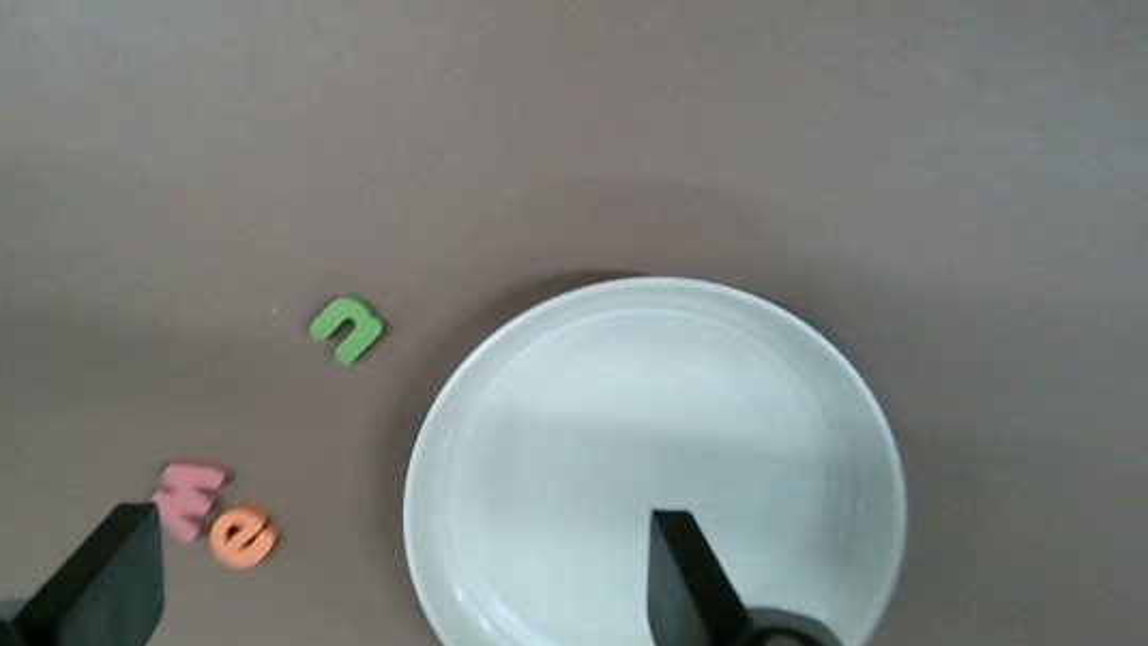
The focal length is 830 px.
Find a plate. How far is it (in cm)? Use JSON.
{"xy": [636, 395], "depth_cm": 34.1}
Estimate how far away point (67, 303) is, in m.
0.354
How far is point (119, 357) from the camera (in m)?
0.356
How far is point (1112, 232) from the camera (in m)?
0.334
